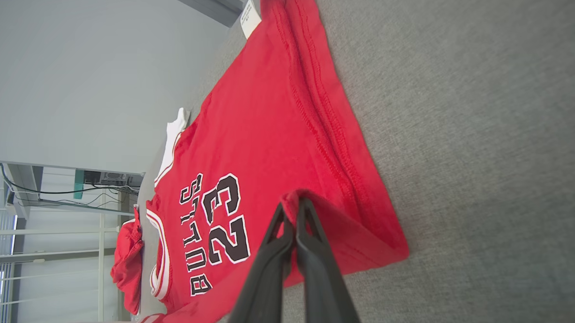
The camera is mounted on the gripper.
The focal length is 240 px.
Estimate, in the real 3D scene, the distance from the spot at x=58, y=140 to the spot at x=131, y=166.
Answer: Just about 301 millimetres.
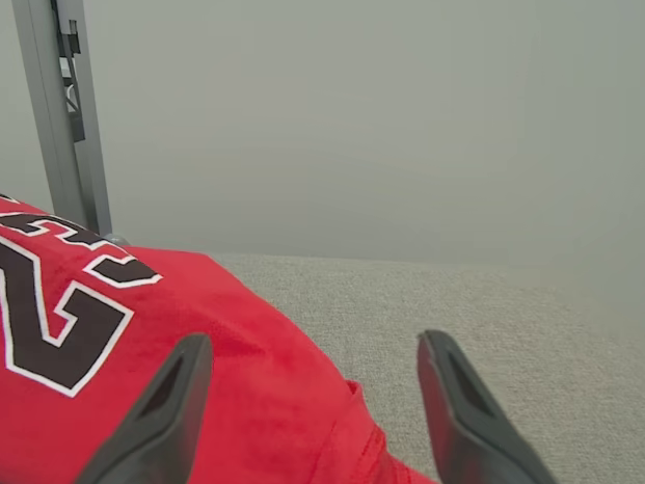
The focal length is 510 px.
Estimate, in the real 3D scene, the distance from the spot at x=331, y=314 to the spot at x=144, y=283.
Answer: Just about 168 millimetres.
